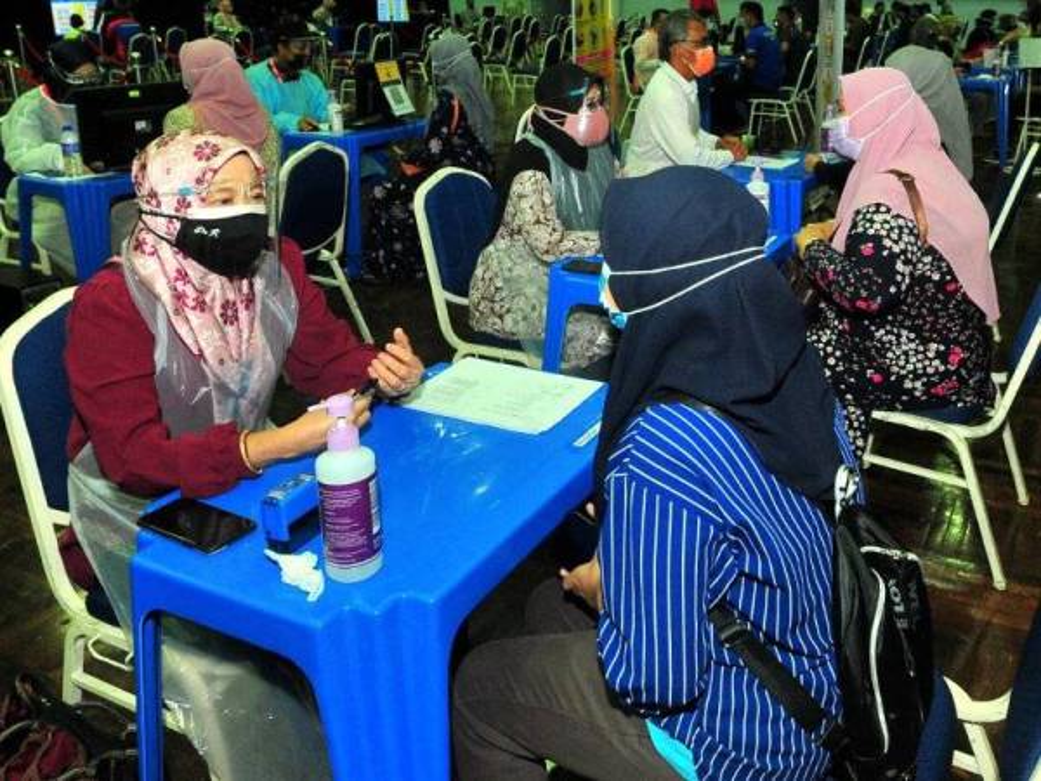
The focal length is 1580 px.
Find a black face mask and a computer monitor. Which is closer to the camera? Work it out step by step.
Black face mask: at (221, 242), depth: about 211.1 cm
Computer monitor: at (122, 118), depth: about 437.3 cm
Compare the depths: 211.1 < 437.3
Closer to the camera: black face mask
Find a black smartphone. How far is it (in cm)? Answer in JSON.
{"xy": [196, 525], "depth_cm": 183.4}
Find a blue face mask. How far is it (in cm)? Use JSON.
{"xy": [611, 311], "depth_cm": 185.2}
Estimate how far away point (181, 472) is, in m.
1.93
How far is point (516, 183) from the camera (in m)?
3.17
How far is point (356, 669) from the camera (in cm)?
169.5
